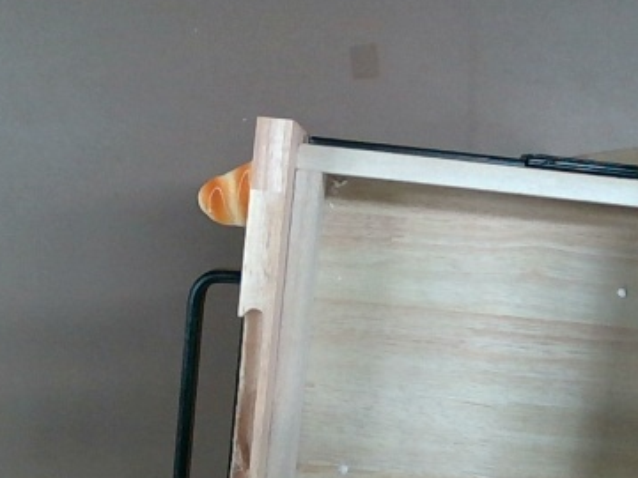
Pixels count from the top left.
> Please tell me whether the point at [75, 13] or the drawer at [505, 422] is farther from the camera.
point at [75, 13]
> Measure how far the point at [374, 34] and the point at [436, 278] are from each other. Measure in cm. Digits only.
28.6
